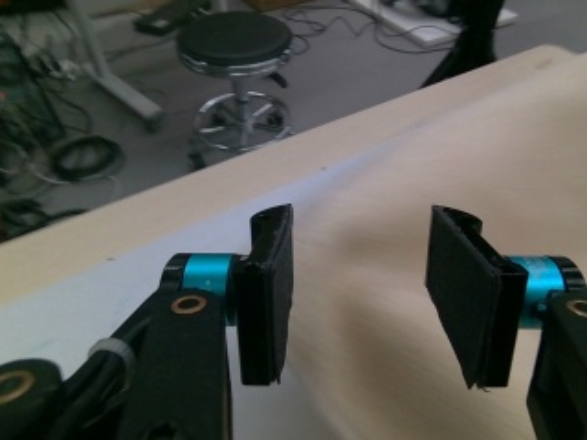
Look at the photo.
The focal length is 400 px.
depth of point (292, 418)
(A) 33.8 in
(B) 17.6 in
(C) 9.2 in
(C) 9.2 in
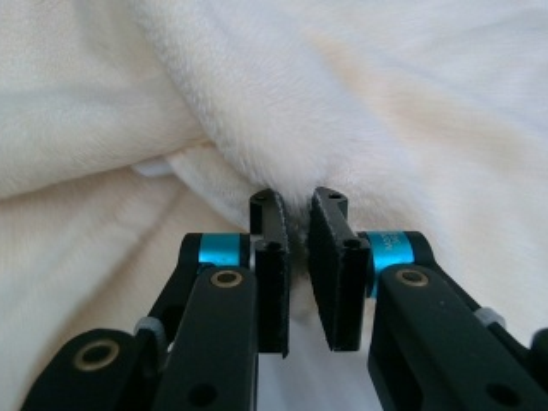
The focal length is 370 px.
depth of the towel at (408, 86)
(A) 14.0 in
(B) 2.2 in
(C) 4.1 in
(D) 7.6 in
(D) 7.6 in
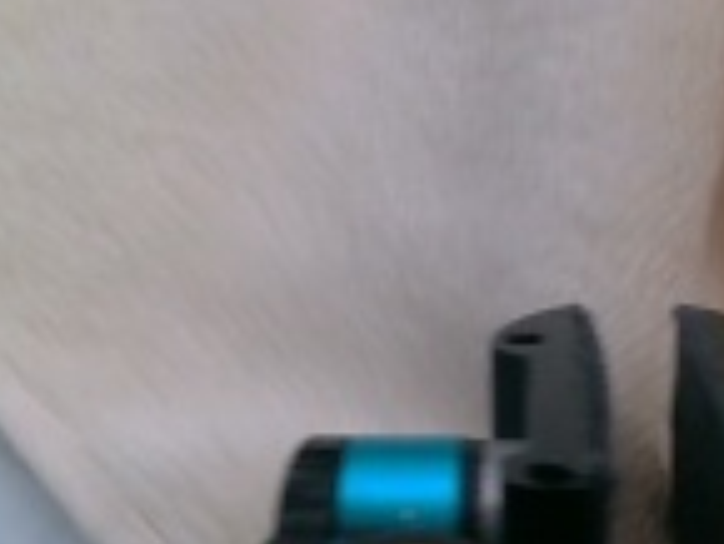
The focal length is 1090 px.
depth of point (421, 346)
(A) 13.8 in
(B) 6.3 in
(B) 6.3 in
